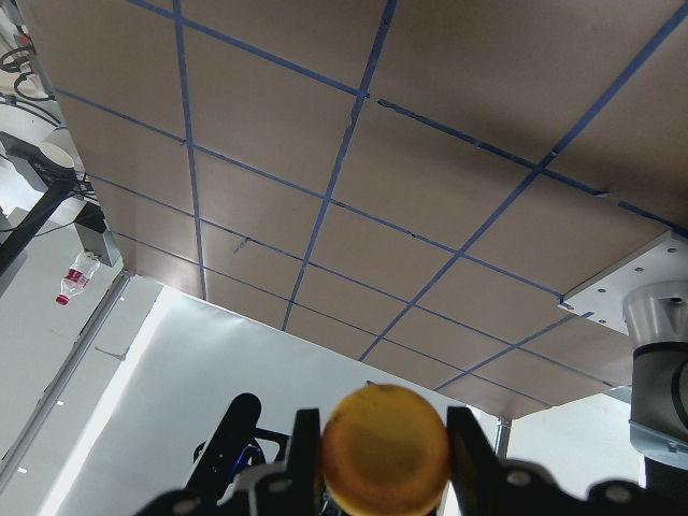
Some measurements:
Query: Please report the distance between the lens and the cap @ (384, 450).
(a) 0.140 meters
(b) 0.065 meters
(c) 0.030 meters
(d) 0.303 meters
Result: (a) 0.140 meters
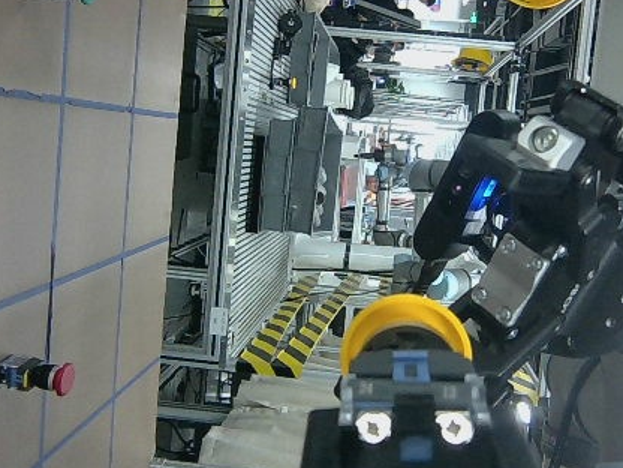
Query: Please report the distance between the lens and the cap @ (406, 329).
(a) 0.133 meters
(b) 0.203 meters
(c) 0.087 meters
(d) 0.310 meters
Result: (b) 0.203 meters
